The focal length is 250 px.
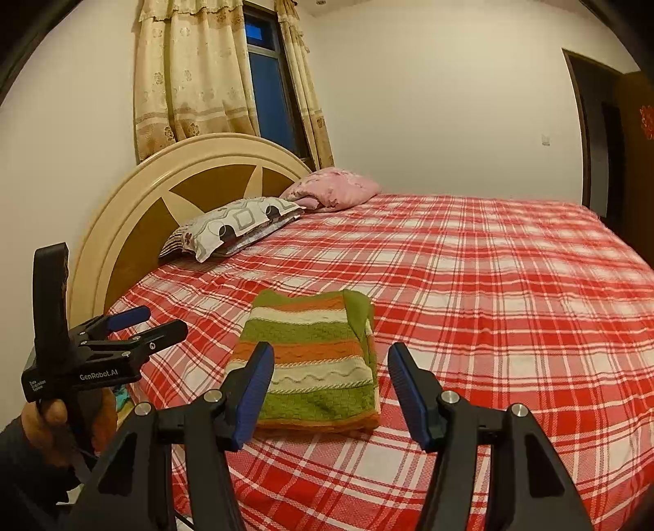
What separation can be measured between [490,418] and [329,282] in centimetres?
51.1

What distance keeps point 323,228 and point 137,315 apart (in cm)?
81.8

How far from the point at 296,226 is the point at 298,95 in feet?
4.030

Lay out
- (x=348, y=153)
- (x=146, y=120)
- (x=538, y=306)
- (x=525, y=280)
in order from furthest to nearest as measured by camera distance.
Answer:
(x=348, y=153)
(x=146, y=120)
(x=525, y=280)
(x=538, y=306)

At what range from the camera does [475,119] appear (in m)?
1.470

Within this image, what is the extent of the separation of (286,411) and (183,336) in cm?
14.5

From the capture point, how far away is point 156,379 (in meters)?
0.371

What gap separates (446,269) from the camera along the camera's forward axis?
539mm

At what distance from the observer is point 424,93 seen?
1496mm

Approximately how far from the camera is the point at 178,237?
82.4cm

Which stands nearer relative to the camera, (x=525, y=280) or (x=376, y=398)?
(x=376, y=398)

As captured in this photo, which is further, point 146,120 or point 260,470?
point 146,120

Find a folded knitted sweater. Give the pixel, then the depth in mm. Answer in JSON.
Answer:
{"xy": [314, 355], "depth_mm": 306}

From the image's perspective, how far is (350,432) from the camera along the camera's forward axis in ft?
0.804

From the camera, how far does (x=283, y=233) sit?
976 mm

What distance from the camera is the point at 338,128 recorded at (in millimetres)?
1772

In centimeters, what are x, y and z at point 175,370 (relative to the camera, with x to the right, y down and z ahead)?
(-28.5, 16.5, 38.0)

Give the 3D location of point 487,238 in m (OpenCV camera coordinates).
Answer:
(0.486, -0.131, 0.657)

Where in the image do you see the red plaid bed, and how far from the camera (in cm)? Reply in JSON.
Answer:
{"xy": [490, 306], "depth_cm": 38.6}
